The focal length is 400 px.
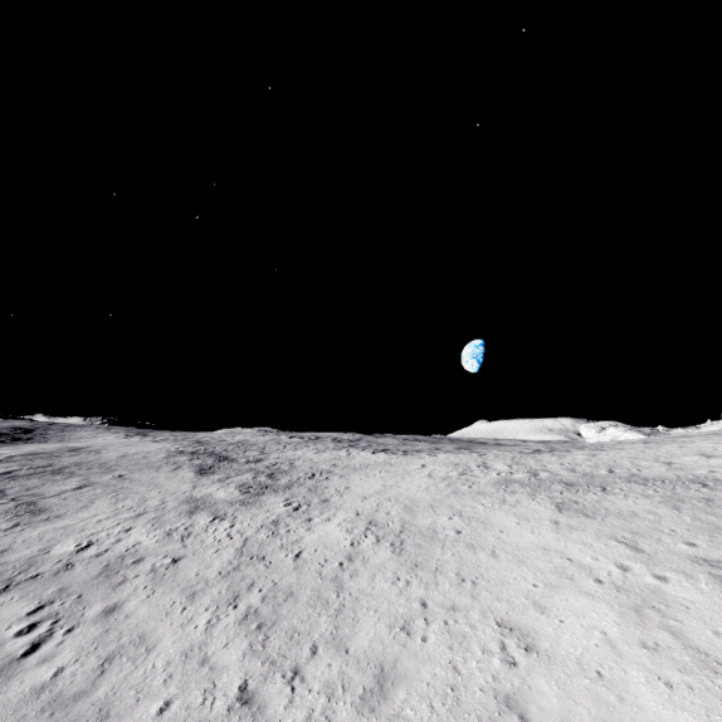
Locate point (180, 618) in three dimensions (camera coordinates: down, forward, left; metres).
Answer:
(7.19, 11.56, 5.01)

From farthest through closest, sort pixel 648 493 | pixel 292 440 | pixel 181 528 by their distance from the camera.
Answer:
pixel 292 440, pixel 181 528, pixel 648 493

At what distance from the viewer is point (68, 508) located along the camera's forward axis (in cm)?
2294

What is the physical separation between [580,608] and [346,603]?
19.6 ft

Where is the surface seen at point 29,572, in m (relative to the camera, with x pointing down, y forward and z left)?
(7.71, 15.11, 11.98)

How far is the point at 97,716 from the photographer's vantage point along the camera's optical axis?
841 cm

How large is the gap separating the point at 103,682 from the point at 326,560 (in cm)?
674

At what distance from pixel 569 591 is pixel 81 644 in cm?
1261

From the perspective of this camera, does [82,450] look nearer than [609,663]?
No

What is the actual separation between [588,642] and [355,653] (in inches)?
197

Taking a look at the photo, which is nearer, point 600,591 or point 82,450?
point 600,591

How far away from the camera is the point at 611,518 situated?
14.3 meters

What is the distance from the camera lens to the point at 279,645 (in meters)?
9.92

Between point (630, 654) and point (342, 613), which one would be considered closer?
point (630, 654)

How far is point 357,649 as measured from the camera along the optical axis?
9.42 meters

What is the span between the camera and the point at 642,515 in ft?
46.1

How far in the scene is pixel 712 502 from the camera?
1400 cm

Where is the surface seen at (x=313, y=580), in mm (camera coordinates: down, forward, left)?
(6967, 12982, 1466)

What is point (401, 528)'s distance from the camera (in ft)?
54.2

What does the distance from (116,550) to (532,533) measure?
16.2 m

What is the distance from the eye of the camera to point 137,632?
36.4ft

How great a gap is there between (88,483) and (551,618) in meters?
30.8

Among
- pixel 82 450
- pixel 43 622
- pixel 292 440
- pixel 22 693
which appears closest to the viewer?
pixel 22 693
